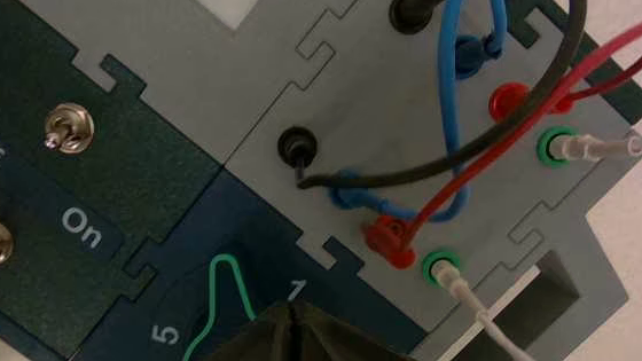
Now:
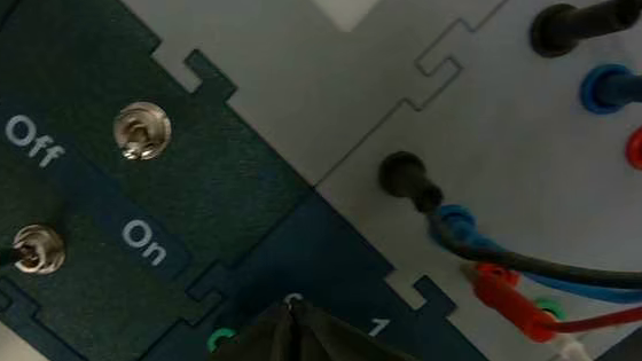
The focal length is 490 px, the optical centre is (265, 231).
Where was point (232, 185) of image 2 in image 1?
[151, 169]
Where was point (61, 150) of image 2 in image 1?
[2, 151]
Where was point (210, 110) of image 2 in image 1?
[126, 105]
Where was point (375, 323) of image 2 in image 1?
[294, 285]
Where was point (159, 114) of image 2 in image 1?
[82, 111]
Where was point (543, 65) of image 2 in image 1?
[405, 41]
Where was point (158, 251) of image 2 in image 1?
[95, 234]
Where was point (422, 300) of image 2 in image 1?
[332, 260]
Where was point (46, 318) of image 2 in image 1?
[2, 304]
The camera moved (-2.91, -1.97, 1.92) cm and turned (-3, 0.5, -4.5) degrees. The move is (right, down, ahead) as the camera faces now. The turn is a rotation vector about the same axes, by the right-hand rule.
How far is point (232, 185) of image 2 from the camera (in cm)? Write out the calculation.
Same point in image 1: (151, 169)
Lens distortion: small
Without the rotation = (151, 169) rotated by (3, -0.5, 4.5) degrees = (152, 134)
Shift in x = 152 - 232 = -80 px
Pixels from centre = 152 - 265 = -113 px
Depth = (focal length * move right - pixels from centre * move ahead) / shift = (490 * (-2.91) - (-113) * 1.92) / (-80) = (-1425.9 - (-216.96)) / (-80) = -1208.94 / (-80) = 15.1 cm
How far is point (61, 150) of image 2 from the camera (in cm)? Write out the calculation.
Same point in image 1: (2, 151)
Lens distortion: small
Without the rotation = (2, 151) rotated by (3, -0.5, 4.5) degrees = (2, 103)
Shift in x = 2 - 61 = -59 px
Pixels from centre = 2 - 265 = -263 px
Depth = (focal length * move right - pixels from centre * move ahead) / shift = (490 * (-2.91) - (-263) * 1.92) / (-59) = (-1425.9 - (-504.96)) / (-59) = -920.94 / (-59) = 15.6 cm
